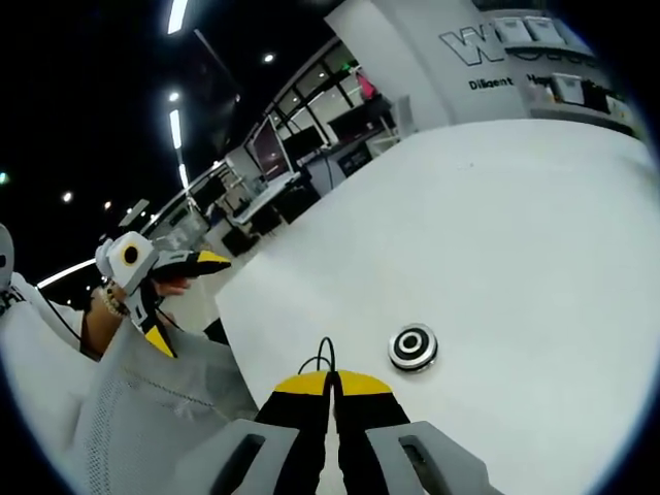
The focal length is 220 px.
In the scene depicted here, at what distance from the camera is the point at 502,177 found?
29.3cm

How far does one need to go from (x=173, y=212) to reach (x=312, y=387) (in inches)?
231.72

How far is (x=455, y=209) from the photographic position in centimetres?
30.2

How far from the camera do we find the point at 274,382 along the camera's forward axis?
224mm

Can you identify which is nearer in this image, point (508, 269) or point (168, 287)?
point (508, 269)

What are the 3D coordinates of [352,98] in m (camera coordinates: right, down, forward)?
(0.324, -2.730, 2.889)

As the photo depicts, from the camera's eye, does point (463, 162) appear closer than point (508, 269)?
No

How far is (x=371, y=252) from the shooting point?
33.2 centimetres

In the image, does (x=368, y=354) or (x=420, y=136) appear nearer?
(x=368, y=354)

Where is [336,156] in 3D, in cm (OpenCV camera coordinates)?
(4.0, -105.9, 200.7)

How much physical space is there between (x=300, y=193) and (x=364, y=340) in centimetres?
258.1

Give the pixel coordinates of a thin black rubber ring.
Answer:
(325, 356)

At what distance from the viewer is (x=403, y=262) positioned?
0.908 feet

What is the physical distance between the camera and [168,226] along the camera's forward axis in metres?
4.253

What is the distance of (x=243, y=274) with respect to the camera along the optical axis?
1.819 feet

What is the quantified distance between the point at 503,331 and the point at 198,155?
5.462m

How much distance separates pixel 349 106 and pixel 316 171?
2.096m

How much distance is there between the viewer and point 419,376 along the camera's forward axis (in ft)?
0.508
